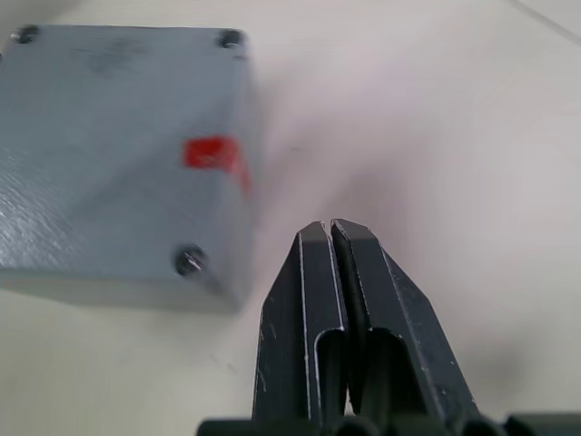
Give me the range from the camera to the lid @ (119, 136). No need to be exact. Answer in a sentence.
The estimated depth of the lid @ (119, 136) from the camera is 9 cm.
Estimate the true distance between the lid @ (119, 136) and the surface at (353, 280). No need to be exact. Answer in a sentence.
The actual distance between the lid @ (119, 136) and the surface at (353, 280) is close to 7 cm.
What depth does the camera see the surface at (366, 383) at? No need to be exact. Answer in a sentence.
The surface at (366, 383) has a depth from the camera of 6 cm.
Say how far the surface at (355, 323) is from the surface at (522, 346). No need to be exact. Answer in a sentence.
The 3D distance between the surface at (355, 323) and the surface at (522, 346) comes to 8 cm.
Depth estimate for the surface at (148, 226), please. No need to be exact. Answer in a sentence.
The distance from the camera to the surface at (148, 226) is 8 cm.
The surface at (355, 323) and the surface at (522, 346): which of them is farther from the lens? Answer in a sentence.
Comparing the surface at (522, 346) and the surface at (355, 323), the more distant object is the surface at (522, 346).
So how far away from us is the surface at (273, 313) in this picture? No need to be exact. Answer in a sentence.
The surface at (273, 313) sits 7 cm from the camera.
